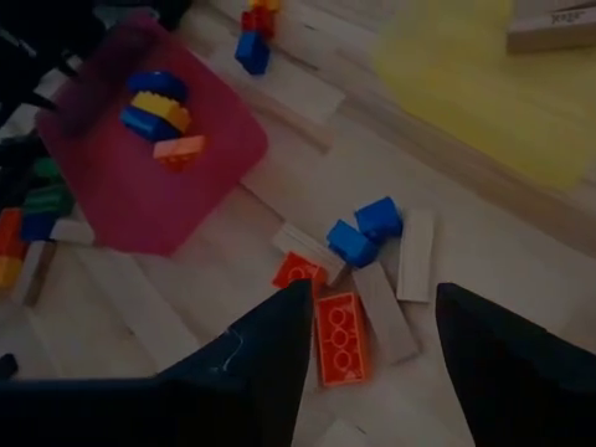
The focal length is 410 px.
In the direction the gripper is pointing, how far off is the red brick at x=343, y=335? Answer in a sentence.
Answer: The forward distance from the fingertips along the approach axis to the red brick at x=343, y=335 is 16.2 cm.
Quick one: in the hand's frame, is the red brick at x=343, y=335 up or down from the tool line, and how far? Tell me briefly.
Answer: The gripper should go 13.0 cm down.
